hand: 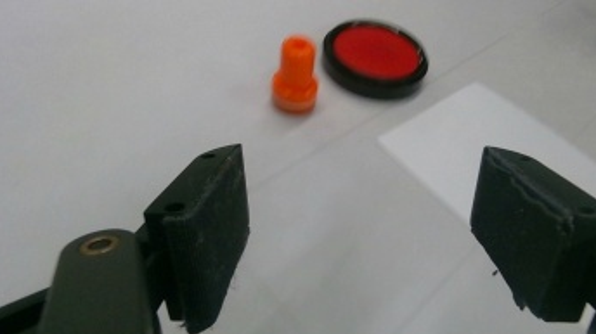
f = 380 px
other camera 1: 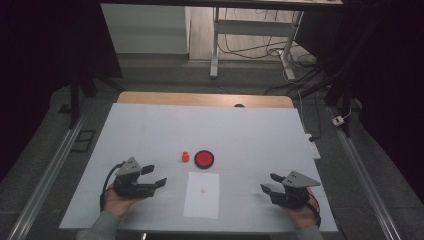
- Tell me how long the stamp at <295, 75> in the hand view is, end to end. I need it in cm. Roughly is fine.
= 4
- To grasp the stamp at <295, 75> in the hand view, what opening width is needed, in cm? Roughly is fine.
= 2
